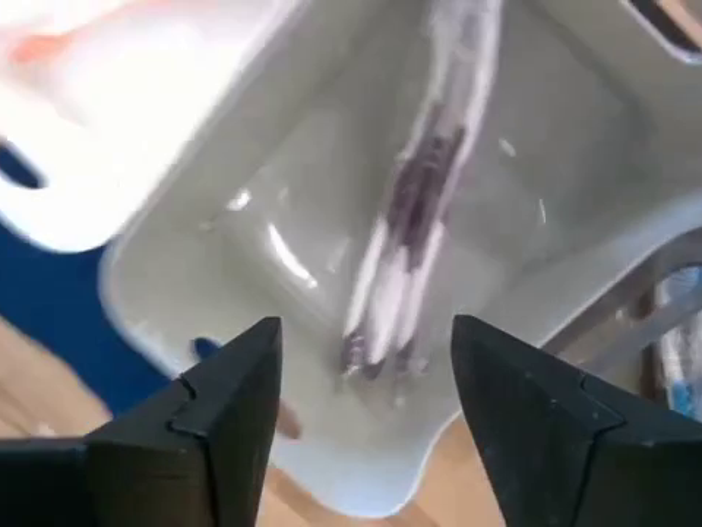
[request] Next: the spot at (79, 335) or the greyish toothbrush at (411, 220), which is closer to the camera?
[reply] The greyish toothbrush at (411, 220).
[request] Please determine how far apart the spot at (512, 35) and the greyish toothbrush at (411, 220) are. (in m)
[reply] Roughly 0.086m.
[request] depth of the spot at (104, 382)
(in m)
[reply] Roughly 0.261m.
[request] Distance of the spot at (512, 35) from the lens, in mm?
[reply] Roughly 197mm.
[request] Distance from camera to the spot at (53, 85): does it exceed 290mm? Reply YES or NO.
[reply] NO.
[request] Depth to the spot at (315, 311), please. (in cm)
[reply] Roughly 23.8cm.
